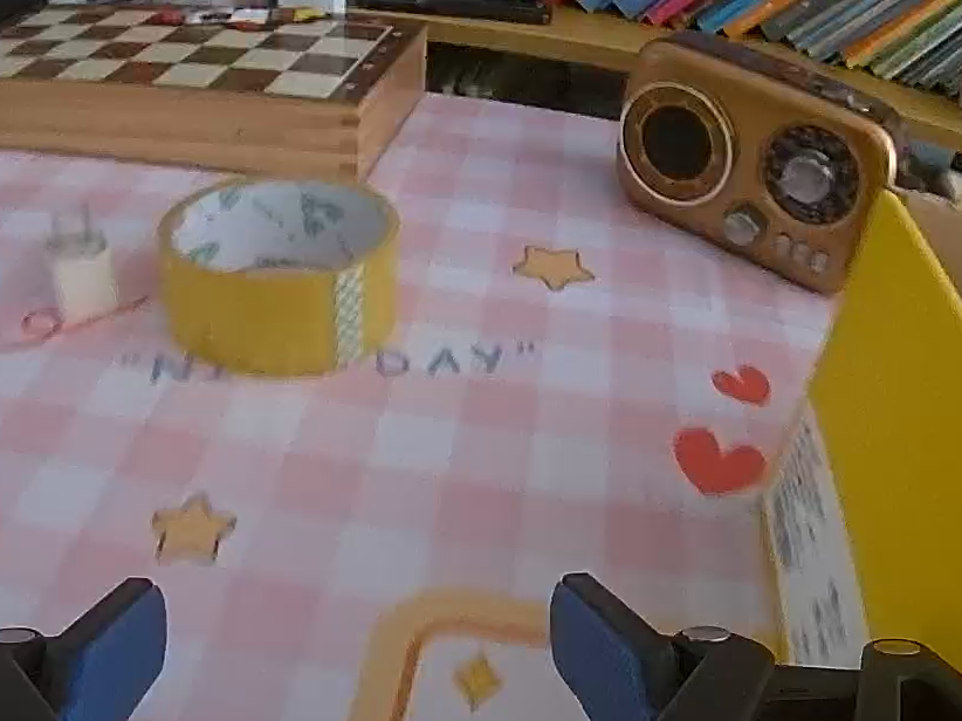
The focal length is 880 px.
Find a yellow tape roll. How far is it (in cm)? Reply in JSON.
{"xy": [280, 276], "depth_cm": 29.0}
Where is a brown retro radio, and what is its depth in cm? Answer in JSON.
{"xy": [757, 189], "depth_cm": 35.6}
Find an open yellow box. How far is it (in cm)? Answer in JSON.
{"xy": [956, 512], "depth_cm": 14.3}
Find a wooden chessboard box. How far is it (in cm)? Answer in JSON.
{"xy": [172, 77], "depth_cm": 42.1}
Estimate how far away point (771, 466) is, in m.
0.282
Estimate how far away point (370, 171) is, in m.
0.430
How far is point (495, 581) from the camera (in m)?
0.246
